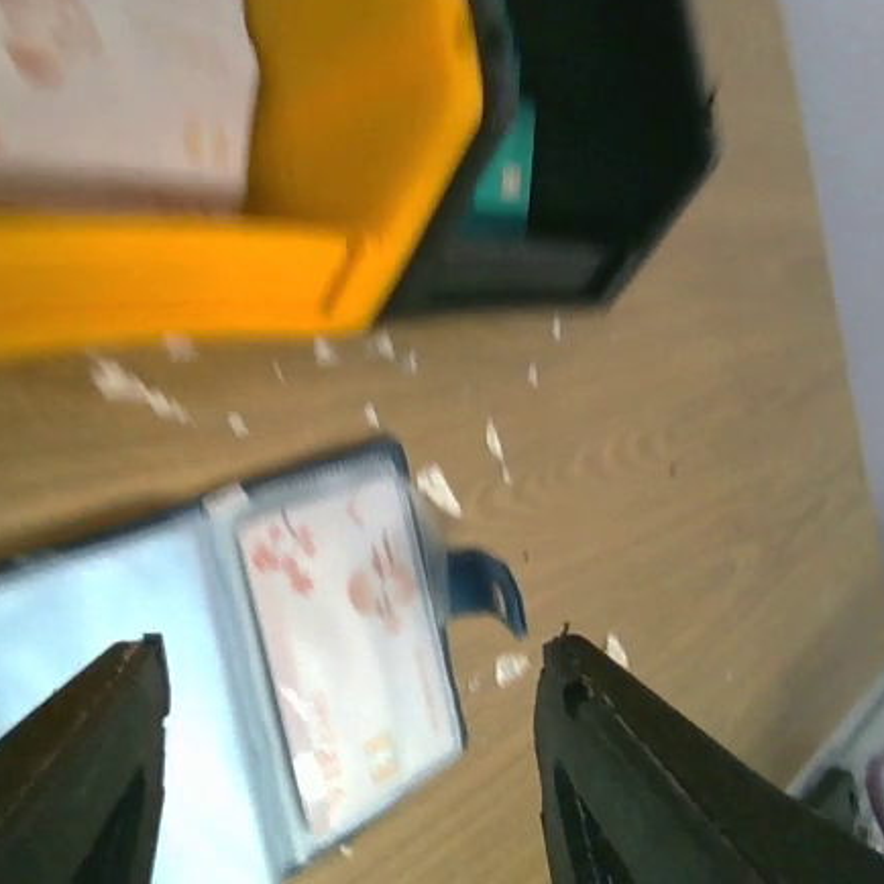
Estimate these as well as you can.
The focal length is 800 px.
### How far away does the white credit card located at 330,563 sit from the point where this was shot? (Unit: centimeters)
Along the camera's viewing axis, the white credit card located at 330,563 is 21.9 cm out.

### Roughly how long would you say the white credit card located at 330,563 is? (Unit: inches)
Taking its longest dimension, the white credit card located at 330,563 measures about 3.4 in.

